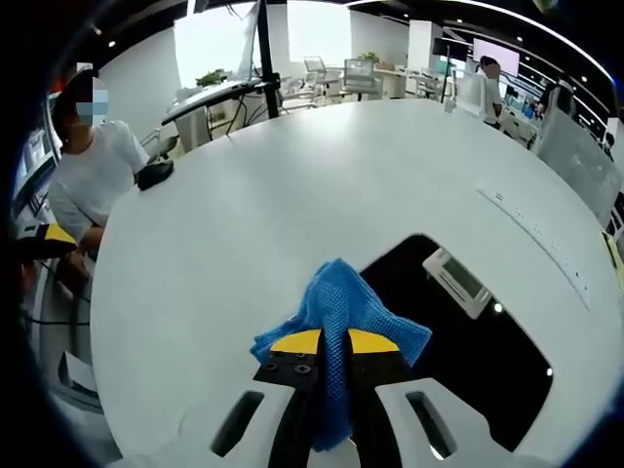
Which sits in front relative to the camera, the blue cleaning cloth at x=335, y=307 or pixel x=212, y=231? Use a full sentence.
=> Between the blue cleaning cloth at x=335, y=307 and pixel x=212, y=231, the one that comes first in depth is the blue cleaning cloth at x=335, y=307.
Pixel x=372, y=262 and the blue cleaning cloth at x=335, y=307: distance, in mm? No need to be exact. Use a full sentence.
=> Taking depth into account, pixel x=372, y=262 and the blue cleaning cloth at x=335, y=307 are 67 mm apart.
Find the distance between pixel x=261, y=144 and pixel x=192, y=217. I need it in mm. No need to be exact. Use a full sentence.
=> Taking depth into account, pixel x=261, y=144 and pixel x=192, y=217 are 204 mm apart.
